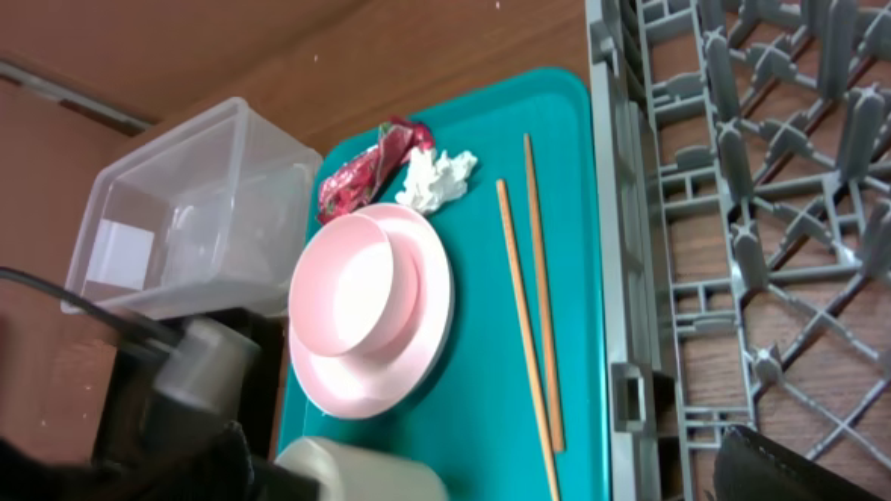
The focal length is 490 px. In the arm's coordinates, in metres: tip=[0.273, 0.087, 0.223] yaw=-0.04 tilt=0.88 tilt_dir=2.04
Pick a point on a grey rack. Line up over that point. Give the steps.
Grey rack: pixel (643, 270)
Going straight down, the gripper lands at: (648, 437)
Error right in the image ≈ 0.000 m
Error up in the image ≈ 0.083 m
Image right, in the arm's axes = (cos(yaw), sin(yaw)) = (cos(-0.04), sin(-0.04)) = (0.999, -0.040)
Image up, in the arm's axes = (-sin(yaw), cos(yaw)) = (0.040, 0.999)
Move = error right × image right + error up × image up = 0.000 × (0.999, -0.040) + 0.083 × (0.040, 0.999) = (0.003, 0.083) m
Goal = tip + move = (0.273, 0.087) + (0.003, 0.083) = (0.276, 0.170) m
Distance to move = √(0.003² + 0.083²) = 0.083 m
Lined up already (within 0.02 m)? 0.083 ≥ 0.02, so no
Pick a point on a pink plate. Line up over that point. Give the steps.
Pink plate: pixel (354, 385)
Going straight down, the gripper lands at: (648, 437)
Error right in the image ≈ -0.256 m
Error up in the image ≈ 0.036 m
Image right, in the arm's axes = (cos(yaw), sin(yaw)) = (cos(-0.04), sin(-0.04)) = (0.999, -0.040)
Image up, in the arm's axes = (-sin(yaw), cos(yaw)) = (0.040, 0.999)
Move = error right × image right + error up × image up = -0.256 × (0.999, -0.040) + 0.036 × (0.040, 0.999) = (-0.254, 0.046) m
Goal = tip + move = (0.273, 0.087) + (-0.254, 0.046) = (0.019, 0.133) m
Distance to move = √((-0.254)² + 0.046²) = 0.258 m
Lined up already (within 0.02 m)? 0.258 ≥ 0.02, so no
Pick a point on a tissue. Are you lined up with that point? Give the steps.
Tissue: pixel (434, 182)
Going straight down, the gripper lands at: (648, 437)
Error right in the image ≈ -0.168 m
Error up in the image ≈ 0.195 m
Image right, in the arm's axes = (cos(yaw), sin(yaw)) = (cos(-0.04), sin(-0.04)) = (0.999, -0.040)
Image up, in the arm's axes = (-sin(yaw), cos(yaw)) = (0.040, 0.999)
Move = error right × image right + error up × image up = -0.168 × (0.999, -0.040) + 0.195 × (0.040, 0.999) = (-0.160, 0.202) m
Goal = tip + move = (0.273, 0.087) + (-0.160, 0.202) = (0.113, 0.289) m
Distance to move = √((-0.160)² + 0.202²) = 0.258 m
Lined up (within 0.02 m)? 0.258 ≥ 0.02, so no
